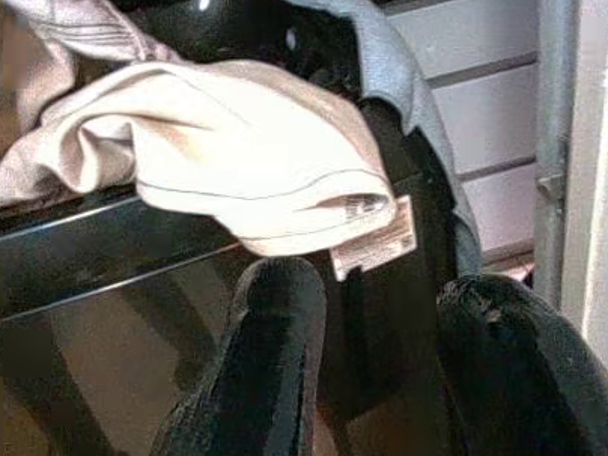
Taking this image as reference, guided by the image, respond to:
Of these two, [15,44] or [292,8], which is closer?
[15,44]

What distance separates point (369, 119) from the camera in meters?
0.391

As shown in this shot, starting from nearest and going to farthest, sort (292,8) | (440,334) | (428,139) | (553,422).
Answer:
(553,422) → (440,334) → (428,139) → (292,8)

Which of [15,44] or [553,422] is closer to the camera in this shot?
[553,422]

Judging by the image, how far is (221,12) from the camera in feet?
2.258

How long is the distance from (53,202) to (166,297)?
0.292 ft

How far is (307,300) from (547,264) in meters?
0.369

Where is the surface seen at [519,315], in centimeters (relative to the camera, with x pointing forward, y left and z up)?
(7.7, -2.8, -1.1)

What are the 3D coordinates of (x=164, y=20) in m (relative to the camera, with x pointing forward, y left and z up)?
(0.690, 0.154, 0.230)

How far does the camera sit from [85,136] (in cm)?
35.4

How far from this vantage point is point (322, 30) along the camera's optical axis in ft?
1.535

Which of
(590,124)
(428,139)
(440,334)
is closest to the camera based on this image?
(440,334)

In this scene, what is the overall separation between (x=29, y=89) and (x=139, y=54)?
0.078 m

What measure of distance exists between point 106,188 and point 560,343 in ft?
1.100

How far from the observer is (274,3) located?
0.597 m

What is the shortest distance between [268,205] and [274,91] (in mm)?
66

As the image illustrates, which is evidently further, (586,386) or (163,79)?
(163,79)

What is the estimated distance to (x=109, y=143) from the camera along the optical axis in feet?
1.179

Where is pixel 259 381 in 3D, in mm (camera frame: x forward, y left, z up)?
(66, 5, -17)

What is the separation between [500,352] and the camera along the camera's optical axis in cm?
7.4

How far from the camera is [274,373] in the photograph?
0.221ft

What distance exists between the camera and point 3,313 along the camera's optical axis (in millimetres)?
378

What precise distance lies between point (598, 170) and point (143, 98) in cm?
26.0
